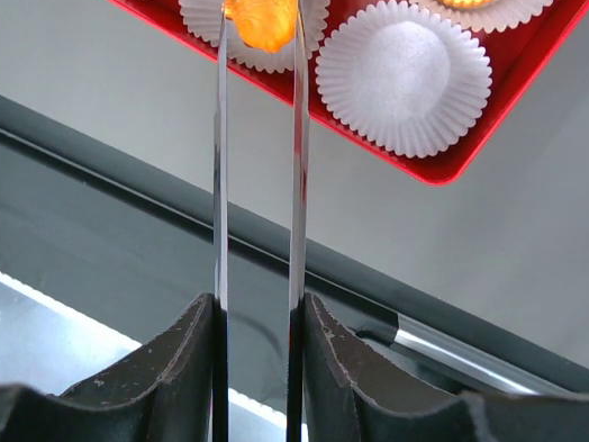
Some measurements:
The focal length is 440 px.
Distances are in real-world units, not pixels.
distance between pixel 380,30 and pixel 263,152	10 centimeters
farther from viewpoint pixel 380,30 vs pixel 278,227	pixel 278,227
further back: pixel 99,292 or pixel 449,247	pixel 99,292
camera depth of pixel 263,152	28 centimeters
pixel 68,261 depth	34 centimeters
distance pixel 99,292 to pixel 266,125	20 centimeters
